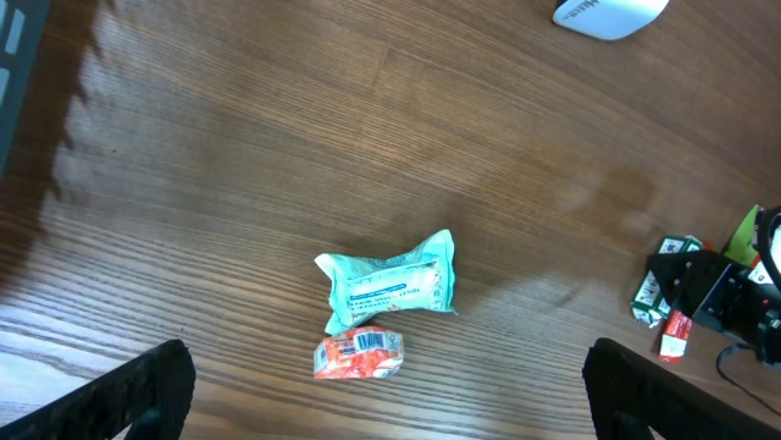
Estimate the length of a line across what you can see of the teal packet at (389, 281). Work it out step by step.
Real size ≈ 10.6 cm
Endpoints: (331, 293), (452, 269)
Apparent size = sqrt((452 - 331)^2 + (293 - 269)^2) = 123 px
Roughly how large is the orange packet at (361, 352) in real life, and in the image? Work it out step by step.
Real size ≈ 7.4 cm
Endpoints: (315, 352), (403, 352)
Apparent size = 403 - 315 = 88 px
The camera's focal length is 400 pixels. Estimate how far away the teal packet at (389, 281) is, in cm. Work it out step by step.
Distance from the camera = focal length * real size / apparent size = 400 * 10.6 / 123 = 34.5 cm
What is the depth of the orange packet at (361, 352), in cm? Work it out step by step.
Distance from the camera = focal length * real size / apparent size = 400 * 7.4 / 88 = 33.6 cm
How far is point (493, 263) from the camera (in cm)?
40.8
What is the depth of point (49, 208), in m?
0.297
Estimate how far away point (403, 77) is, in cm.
36.1
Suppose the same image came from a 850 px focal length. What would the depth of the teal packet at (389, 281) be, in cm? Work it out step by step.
Distance from the camera = focal length * real size / apparent size = 850 * 10.6 / 123 = 73.3 cm
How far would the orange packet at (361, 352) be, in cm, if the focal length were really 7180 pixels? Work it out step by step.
Distance from the camera = focal length * real size / apparent size = 7180 * 7.4 / 88 = 603.8 cm
